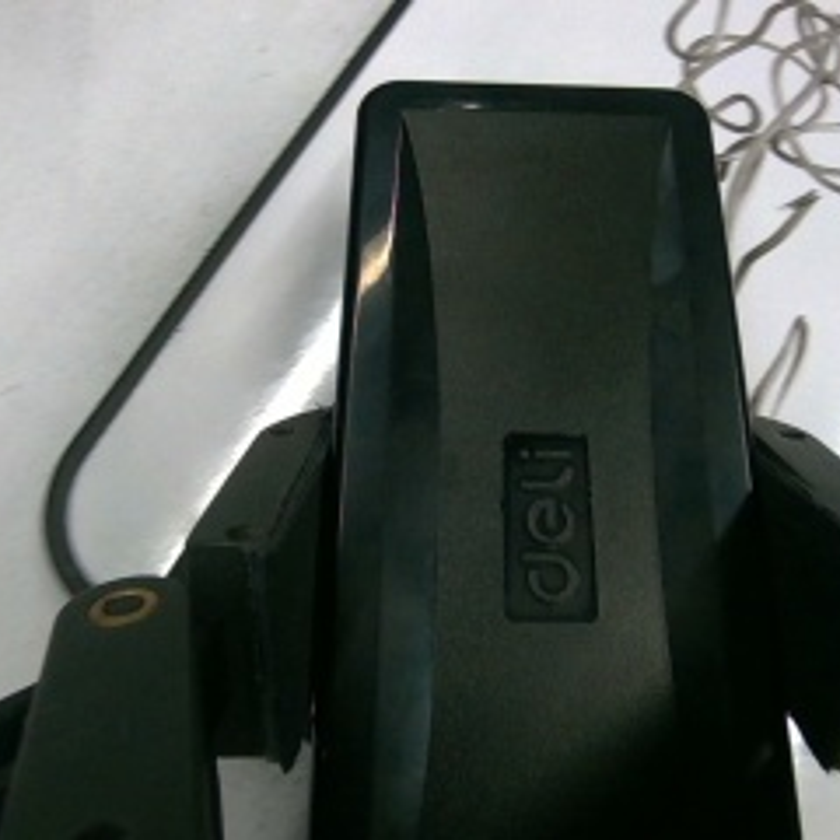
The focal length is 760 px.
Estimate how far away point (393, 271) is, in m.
0.08
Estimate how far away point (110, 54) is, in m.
0.14
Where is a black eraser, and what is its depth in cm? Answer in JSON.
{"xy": [533, 456], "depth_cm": 7.7}
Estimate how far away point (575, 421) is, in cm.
7.8
